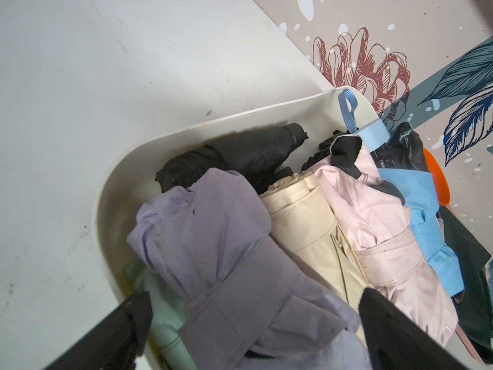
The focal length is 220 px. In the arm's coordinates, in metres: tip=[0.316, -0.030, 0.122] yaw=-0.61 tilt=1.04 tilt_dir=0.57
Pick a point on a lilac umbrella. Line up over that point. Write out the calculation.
Lilac umbrella: at (218, 254)
Spot straight below the gripper: (238, 297)
Gap right in the picture ≈ -0.013 m
Gap up in the picture ≈ 0.018 m
Picture right, in the arm's axes = (cos(yaw), sin(yaw)) = (cos(-0.61), sin(-0.61)) = (0.820, -0.573)
Picture up, in the arm's axes = (-sin(yaw), cos(yaw)) = (0.573, 0.820)
Move = gap right * picture right + gap up * picture up = -0.013 * (0.820, -0.573) + 0.018 * (0.573, 0.820) = (0.000, 0.022) m
Target = tip + move = (0.316, -0.030) + (0.000, 0.022) = (0.316, -0.008) m
Distance to move = sqrt(0.000^2 + 0.022^2) = 0.022 m
Already lined up (within 0.02 m)? 0.022 >= 0.02, so no
